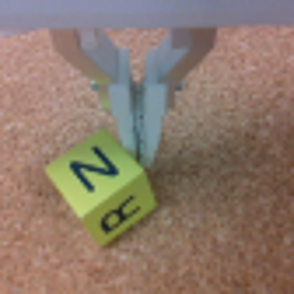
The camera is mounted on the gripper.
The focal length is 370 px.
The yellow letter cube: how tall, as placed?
It stands 37mm high.

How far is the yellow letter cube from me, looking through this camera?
Approximately 162mm.

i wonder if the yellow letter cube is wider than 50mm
no

